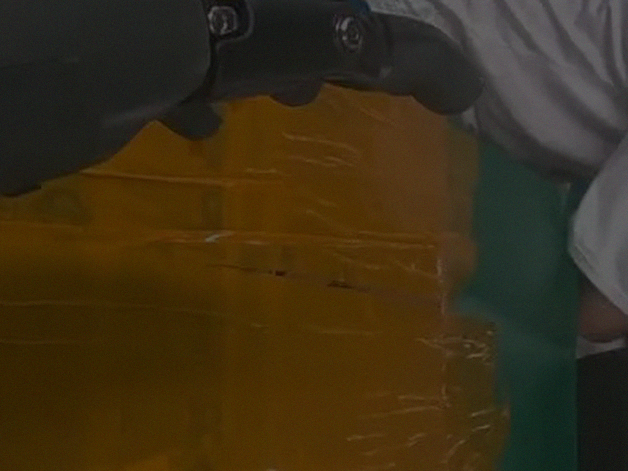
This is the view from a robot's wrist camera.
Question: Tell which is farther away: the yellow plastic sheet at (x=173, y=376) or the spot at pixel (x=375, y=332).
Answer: the spot at pixel (x=375, y=332)

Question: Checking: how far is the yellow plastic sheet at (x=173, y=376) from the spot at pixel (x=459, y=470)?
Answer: approx. 30.7 centimeters

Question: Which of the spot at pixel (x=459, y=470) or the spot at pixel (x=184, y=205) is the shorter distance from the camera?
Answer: the spot at pixel (x=184, y=205)

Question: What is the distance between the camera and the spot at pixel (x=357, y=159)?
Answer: approx. 42.5 centimeters

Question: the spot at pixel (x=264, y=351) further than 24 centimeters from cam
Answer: yes

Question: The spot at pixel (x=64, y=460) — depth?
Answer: approx. 24.3 centimeters

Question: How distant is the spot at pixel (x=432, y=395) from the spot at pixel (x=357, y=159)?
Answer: approx. 18.3 centimeters

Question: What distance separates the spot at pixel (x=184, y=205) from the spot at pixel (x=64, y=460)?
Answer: approx. 11.8 centimeters

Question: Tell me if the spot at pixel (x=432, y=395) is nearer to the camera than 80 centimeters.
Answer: yes

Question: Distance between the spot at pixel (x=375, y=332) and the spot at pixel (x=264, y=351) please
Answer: approx. 10.9 centimeters

